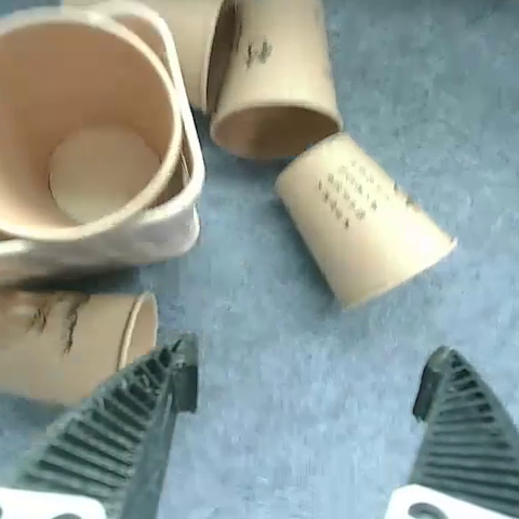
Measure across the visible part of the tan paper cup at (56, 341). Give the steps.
Physical size ≈ 5.7 cm
Opposite edges: (55, 401), (57, 292)
Size in pixels = √((57 - 55)² + (401 - 292)²) = 109 px
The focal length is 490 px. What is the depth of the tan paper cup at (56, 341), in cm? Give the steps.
Depth = focal length · physical size / size in pixels = 490 · 5.7 / 109 = 25.6 cm
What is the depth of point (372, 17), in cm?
33.8
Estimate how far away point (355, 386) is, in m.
0.300
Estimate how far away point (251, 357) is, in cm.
29.8
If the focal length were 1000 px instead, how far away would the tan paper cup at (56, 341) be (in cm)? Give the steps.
Depth = focal length · physical size / size in pixels = 1000 · 5.7 / 109 = 52.3 cm
